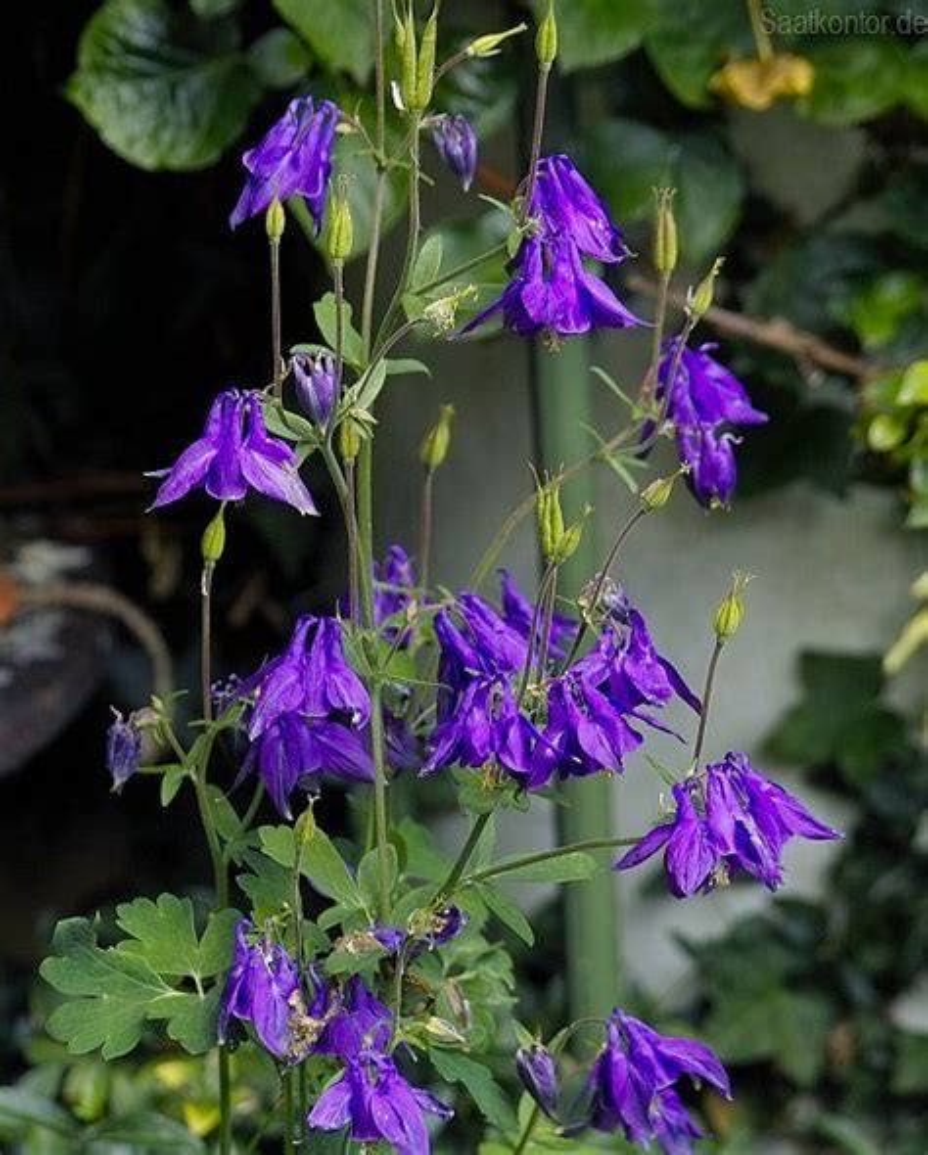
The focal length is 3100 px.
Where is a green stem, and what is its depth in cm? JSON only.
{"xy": [547, 856], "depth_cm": 83.0}
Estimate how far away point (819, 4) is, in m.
1.24
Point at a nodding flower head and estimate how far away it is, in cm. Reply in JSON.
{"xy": [290, 161], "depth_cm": 80.8}
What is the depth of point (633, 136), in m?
1.28
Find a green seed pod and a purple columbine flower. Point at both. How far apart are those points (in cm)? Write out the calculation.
Green seed pod: pixel (666, 233), depth ≈ 85.8 cm
Purple columbine flower: pixel (727, 829), depth ≈ 77.6 cm
Difference in the image plane ≈ 15.8 cm
Depth difference = 85.8 - 77.6 = 8.2 cm
Straight-line distance = √(difference in the image plane² + depth difference²) = √(15.8² + 8.2²) = 17.8 cm
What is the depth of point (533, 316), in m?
0.79
